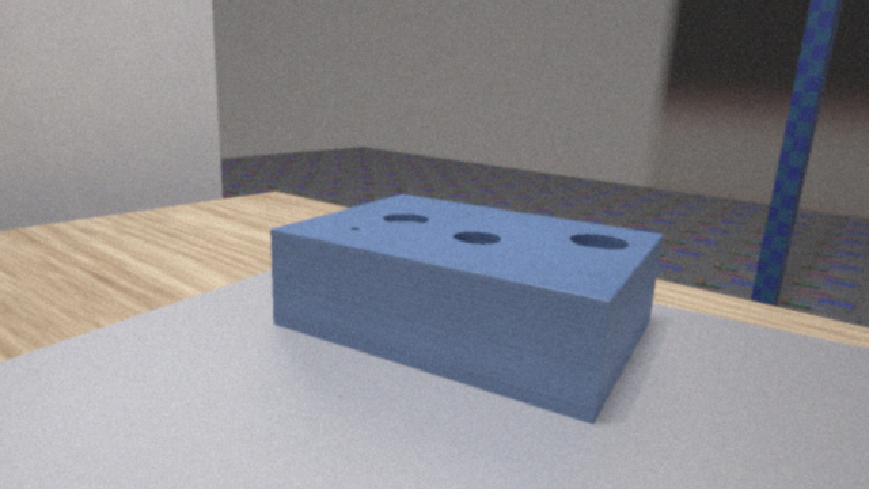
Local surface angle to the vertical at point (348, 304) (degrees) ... 0
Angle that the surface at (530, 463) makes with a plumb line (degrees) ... 90
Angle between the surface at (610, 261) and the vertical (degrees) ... 90
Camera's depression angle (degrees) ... 16
